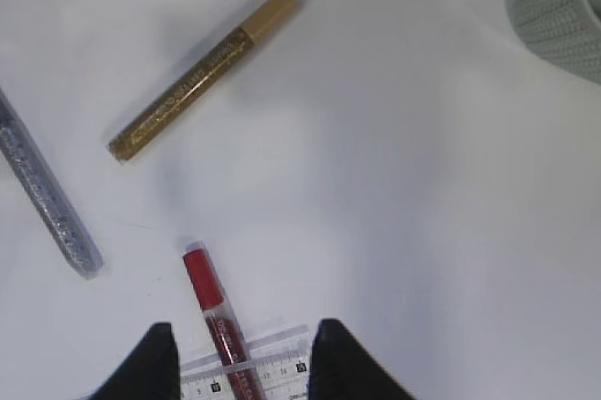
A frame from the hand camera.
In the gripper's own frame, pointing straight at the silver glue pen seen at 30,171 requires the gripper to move down.
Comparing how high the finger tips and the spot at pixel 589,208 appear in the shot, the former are lower.
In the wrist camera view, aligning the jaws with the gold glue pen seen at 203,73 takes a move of 16 millimetres to the left and 18 millimetres up.
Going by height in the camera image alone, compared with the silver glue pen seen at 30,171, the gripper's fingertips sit lower.
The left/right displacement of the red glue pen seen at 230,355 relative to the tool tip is 3 millimetres to the left.
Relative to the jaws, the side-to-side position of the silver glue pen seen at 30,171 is 113 millimetres to the left.
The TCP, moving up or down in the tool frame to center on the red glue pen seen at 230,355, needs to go 129 millimetres down.
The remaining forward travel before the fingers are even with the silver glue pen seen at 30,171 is 202 millimetres.
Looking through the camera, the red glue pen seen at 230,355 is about 320 millimetres away.
